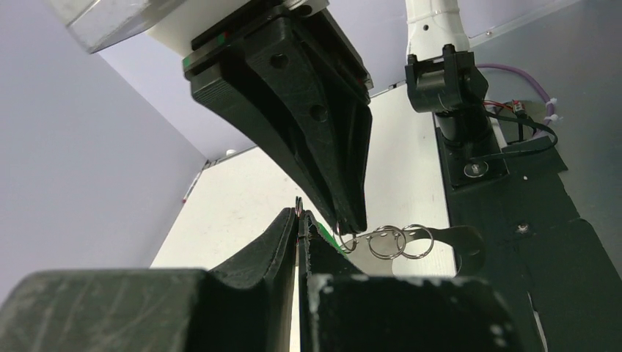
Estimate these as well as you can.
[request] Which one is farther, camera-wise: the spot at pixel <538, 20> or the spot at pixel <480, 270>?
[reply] spot at pixel <538, 20>
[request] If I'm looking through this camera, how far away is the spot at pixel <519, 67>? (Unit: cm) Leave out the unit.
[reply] 51.8
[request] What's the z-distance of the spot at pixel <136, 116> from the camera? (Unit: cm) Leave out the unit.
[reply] 89.4
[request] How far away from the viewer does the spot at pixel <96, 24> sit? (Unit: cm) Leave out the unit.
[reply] 10.2
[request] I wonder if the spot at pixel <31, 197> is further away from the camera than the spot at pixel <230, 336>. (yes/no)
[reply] Yes.
